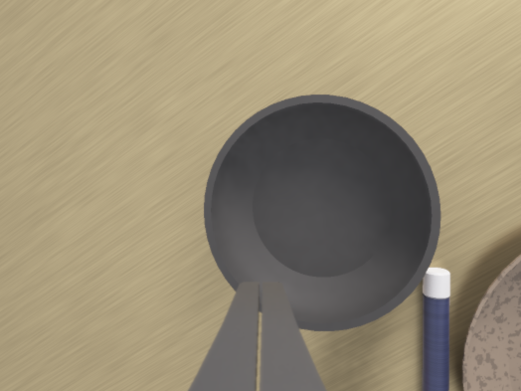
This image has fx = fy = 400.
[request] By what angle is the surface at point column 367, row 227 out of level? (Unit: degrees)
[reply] 0 deg
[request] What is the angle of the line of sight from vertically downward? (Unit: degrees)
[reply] 14 deg
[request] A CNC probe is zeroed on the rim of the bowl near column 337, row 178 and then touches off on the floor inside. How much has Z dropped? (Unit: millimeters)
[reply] 24 mm
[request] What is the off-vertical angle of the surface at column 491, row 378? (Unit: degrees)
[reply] 69 deg
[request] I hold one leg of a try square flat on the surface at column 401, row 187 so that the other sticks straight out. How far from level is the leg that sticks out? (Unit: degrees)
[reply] 55 deg
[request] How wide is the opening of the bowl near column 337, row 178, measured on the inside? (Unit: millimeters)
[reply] 117 mm
